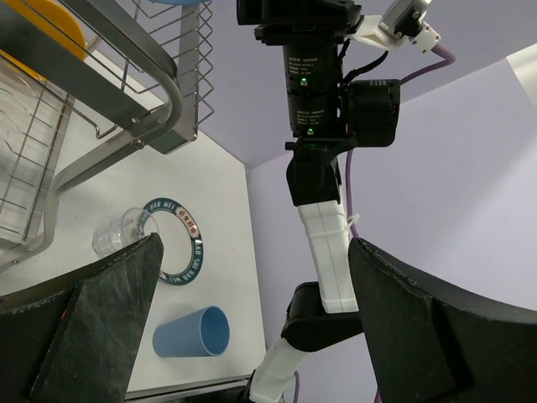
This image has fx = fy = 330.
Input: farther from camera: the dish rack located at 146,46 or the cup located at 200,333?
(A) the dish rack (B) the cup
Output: B
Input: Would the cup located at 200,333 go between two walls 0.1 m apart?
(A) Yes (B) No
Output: A
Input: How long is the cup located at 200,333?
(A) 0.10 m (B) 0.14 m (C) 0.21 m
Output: B
